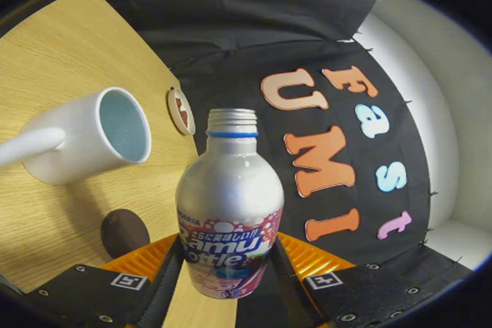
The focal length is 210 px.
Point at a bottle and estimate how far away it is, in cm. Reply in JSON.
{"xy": [229, 206], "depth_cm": 10.0}
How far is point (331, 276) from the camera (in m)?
0.071
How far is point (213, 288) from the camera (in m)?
0.121
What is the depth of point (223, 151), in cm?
11.0
